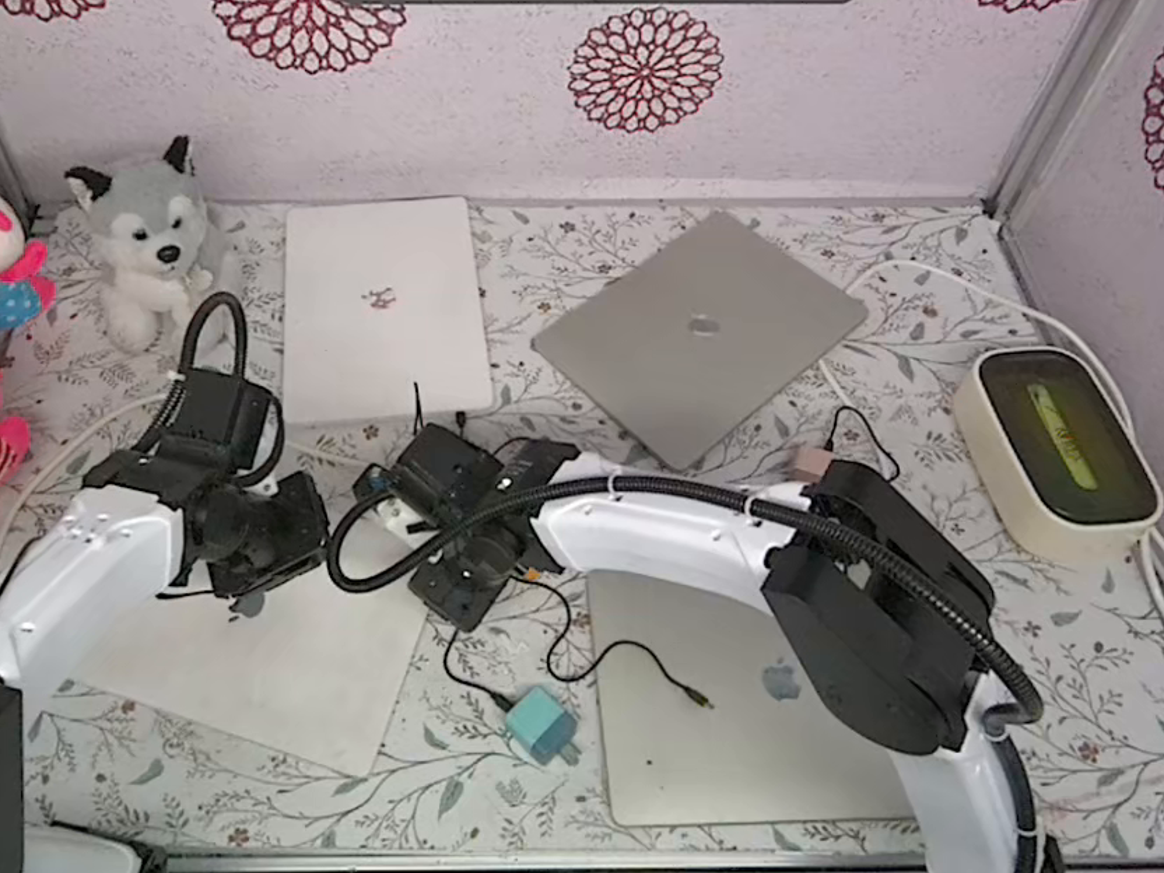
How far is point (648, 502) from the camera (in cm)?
60.9
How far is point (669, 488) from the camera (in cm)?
60.8
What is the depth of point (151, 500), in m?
0.61
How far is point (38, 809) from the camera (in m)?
0.82
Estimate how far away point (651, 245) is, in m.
1.20
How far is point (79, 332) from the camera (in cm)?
112.3
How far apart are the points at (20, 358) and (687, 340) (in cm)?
71.0
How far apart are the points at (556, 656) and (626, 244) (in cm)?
49.8
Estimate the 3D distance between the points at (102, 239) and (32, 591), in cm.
51.2
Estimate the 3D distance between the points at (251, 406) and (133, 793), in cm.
34.7
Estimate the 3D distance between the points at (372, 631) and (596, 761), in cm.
21.4
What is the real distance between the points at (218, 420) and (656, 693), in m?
0.44
